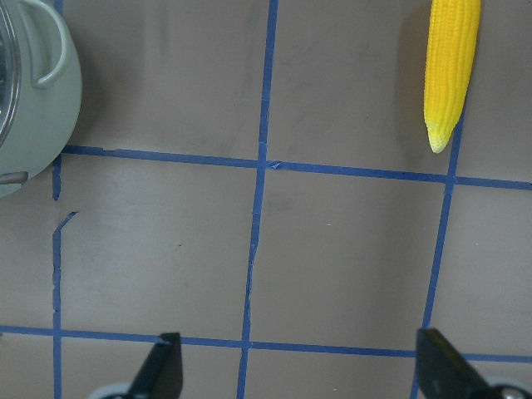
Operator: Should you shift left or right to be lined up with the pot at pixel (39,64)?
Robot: Left.
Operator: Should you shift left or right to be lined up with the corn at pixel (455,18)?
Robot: Right.
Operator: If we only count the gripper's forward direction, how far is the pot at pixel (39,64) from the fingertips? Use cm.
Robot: Roughly 18.3 centimetres ahead of the tips.
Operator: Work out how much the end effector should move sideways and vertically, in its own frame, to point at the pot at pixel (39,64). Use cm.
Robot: To line the gripper up with the pot at pixel (39,64) in its own frame, it should move 20.8 centimetres to the left and 15.6 centimetres up.
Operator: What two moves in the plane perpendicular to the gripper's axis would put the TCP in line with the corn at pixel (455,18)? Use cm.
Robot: It's 18.4 centimetres to the right and 22.4 centimetres up in the gripper's frame.
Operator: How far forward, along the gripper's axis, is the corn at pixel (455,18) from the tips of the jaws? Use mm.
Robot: Roughly 273 millimetres ahead of the tips.
